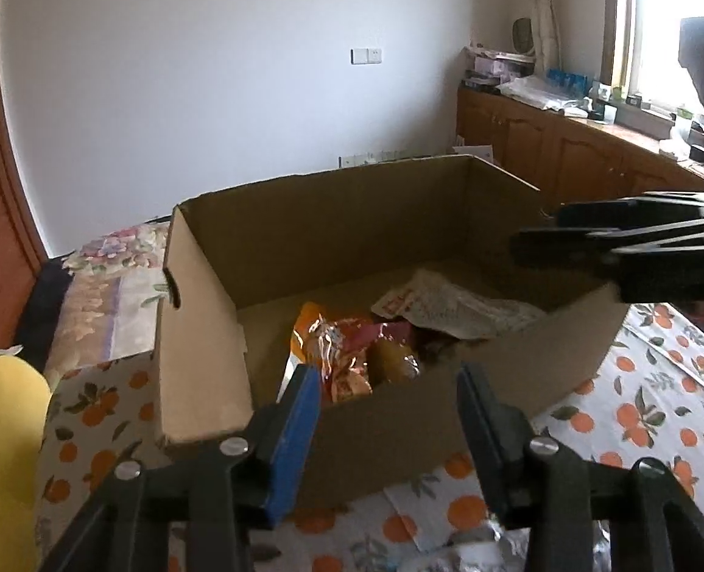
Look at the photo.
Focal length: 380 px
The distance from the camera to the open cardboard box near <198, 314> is 24.5 centimetres.
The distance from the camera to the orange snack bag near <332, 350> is 30.2 centimetres.
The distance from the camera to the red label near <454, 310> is 32.5 centimetres.
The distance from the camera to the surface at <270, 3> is 139.2 centimetres.
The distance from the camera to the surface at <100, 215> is 166.3 centimetres.
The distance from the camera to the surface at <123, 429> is 25.5 centimetres.
